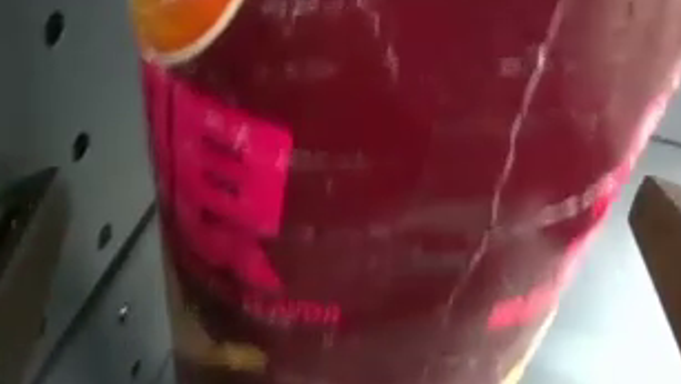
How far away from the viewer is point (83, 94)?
0.404 feet

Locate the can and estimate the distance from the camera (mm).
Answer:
(427, 207), 76 mm

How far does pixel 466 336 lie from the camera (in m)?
0.090

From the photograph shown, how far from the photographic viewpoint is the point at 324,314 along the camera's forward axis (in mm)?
86

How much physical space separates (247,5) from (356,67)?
1.1cm

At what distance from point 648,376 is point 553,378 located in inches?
1.11

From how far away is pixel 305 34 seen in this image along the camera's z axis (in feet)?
0.216

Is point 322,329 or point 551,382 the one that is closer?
point 322,329

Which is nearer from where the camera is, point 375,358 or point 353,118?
point 353,118

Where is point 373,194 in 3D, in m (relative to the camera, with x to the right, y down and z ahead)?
(0.003, 0.000, 0.075)

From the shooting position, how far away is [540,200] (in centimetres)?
7.9

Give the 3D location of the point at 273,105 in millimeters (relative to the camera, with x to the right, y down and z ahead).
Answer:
(-7, -8, 71)

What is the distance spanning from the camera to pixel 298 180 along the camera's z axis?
0.245 feet

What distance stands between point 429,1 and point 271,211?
28mm

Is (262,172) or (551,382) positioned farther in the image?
(551,382)

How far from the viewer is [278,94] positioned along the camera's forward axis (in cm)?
7.0

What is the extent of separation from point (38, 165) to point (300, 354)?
5.6 cm

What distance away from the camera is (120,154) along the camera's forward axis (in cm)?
14.1
